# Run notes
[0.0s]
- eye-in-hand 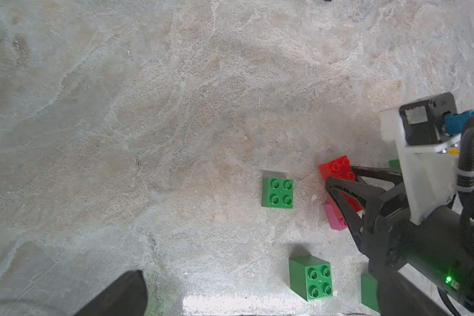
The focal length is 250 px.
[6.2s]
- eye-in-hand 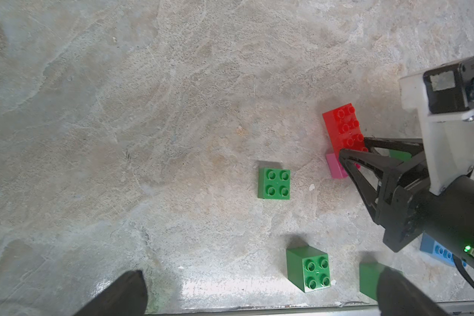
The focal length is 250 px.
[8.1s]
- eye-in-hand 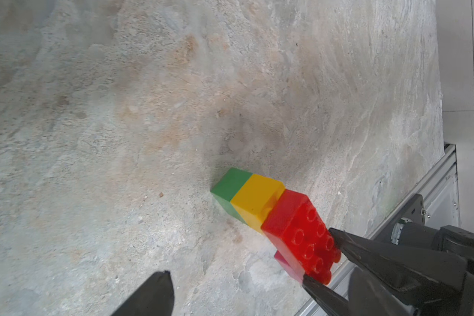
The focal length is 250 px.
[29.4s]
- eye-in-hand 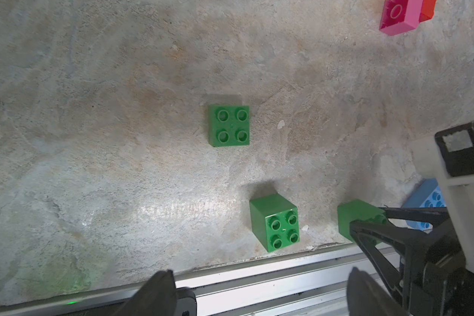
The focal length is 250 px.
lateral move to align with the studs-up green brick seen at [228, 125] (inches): left by 1.1
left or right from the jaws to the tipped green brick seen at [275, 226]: right
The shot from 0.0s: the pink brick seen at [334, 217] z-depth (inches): 11.9
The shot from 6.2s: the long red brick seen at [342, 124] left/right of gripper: right
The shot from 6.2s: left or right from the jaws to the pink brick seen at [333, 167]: right
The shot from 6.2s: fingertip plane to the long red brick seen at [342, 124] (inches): 8.6
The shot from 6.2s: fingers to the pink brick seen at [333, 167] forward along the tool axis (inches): 8.0
